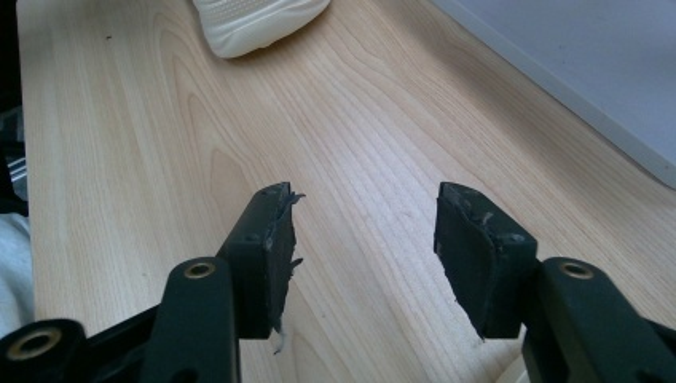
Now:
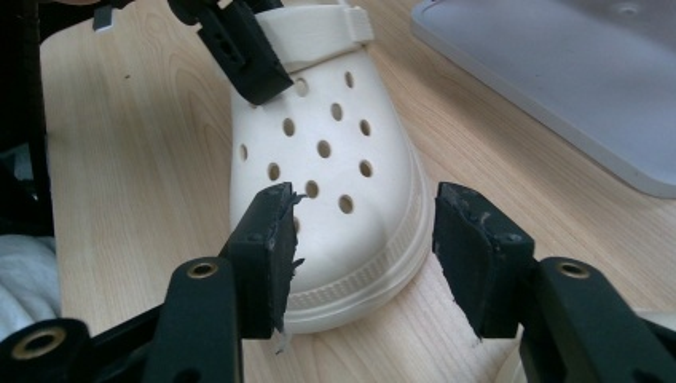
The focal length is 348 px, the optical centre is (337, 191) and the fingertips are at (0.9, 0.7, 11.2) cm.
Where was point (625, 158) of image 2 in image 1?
[655, 149]
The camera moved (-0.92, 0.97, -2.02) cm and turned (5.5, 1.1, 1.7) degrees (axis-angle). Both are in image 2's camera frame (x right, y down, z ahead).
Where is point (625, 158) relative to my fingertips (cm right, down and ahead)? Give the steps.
Same point in image 1: (655, 149)
Lens distortion: small
Without the rotation = (655, 149) rotated by (-5.5, -1.1, -1.7) degrees = (640, 174)
Parallax in y = 174 - 158 = 16 px
Pixels from centre = 174 - 191 = -17 px
Depth = (focal length · move down - pixels from centre · move ahead) / parallax = (348 · 0.97 - (-17) · (-2.02)) / 16 = (337.56 - 34.34) / 16 = 303.22 / 16 = 19.0 cm
Right of the camera ≈ 15.9 cm
Down from the camera ≈ -1.8 cm
From the fingertips = (right, down, depth) - fingertips = (15.9, -1.8, 19.0) - (0.9, 0.7, 11.2) = (15.0, -2.5, 7.8) cm
Would the fingertips close on that exact spot? no
